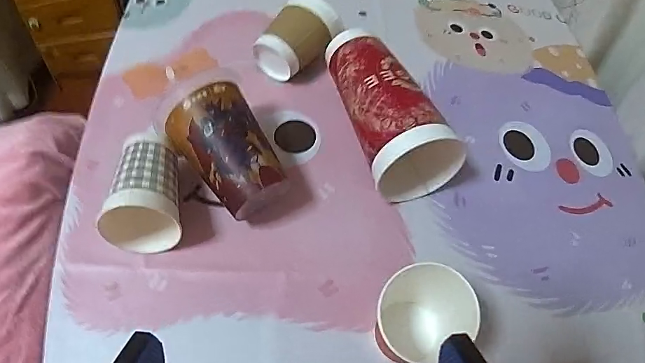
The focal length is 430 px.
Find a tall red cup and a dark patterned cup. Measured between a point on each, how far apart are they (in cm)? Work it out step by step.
Tall red cup: at (392, 115), depth ≈ 35.7 cm
Dark patterned cup: at (225, 141), depth ≈ 35.0 cm
Difference in the image plane ≈ 14.2 cm
Depth difference = 35.7 − 35.0 = 0.7 cm
Total distance = √(difference in the image plane² + depth difference²) = √(14.2² + 0.7²) = 14.2 cm
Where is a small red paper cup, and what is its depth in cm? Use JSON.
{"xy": [426, 310], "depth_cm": 35.8}
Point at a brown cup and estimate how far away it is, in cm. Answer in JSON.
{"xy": [295, 36], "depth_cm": 43.2}
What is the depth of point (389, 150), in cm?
34.8
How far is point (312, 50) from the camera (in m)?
0.448
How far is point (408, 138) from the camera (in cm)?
34.0
